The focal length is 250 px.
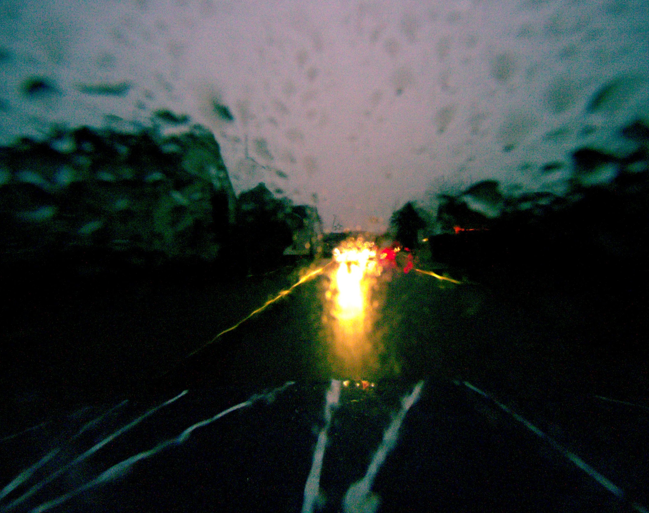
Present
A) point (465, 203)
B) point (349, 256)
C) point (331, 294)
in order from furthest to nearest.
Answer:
point (465, 203) → point (349, 256) → point (331, 294)

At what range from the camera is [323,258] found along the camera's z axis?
38.0 meters

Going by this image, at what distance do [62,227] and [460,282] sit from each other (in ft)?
66.6

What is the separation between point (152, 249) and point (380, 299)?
11.8m

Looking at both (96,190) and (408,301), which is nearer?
(408,301)

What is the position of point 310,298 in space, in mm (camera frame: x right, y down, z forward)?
(-473, 1553, 9396)

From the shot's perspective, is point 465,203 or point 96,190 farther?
point 465,203

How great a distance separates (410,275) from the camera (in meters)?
16.8

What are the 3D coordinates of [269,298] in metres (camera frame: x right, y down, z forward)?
(-1.95, 1.53, 9.37)

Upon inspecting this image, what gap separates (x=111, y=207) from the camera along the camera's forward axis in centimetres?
1352

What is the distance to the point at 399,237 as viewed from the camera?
7780 centimetres

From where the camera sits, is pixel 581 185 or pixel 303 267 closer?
pixel 581 185

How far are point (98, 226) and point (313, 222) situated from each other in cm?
3920

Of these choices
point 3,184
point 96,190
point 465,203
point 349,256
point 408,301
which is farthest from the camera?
point 465,203

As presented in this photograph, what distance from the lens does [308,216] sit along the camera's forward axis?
49.5 metres

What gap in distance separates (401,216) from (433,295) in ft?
231

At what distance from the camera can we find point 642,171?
9.57m

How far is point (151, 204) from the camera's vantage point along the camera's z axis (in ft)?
43.6

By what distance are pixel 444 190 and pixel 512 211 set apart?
12691 millimetres

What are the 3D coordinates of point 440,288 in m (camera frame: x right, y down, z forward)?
(5.23, 1.45, 11.05)

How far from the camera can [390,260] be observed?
124 feet

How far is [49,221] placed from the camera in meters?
13.9

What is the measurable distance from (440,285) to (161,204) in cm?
1481
